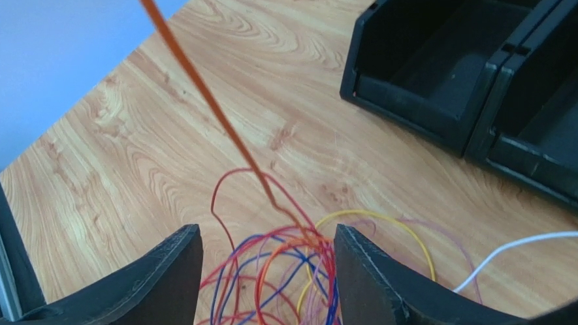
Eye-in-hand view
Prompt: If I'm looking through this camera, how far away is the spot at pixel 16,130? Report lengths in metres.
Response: approx. 0.606 metres

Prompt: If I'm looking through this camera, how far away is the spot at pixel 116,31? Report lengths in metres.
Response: approx. 0.623 metres

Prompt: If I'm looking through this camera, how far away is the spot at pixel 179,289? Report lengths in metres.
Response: approx. 0.112 metres

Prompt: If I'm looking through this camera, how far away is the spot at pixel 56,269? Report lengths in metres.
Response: approx. 0.426 metres

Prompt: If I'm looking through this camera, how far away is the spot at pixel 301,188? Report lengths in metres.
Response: approx. 0.372 metres

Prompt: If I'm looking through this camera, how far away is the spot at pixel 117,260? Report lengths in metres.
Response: approx. 0.402 metres

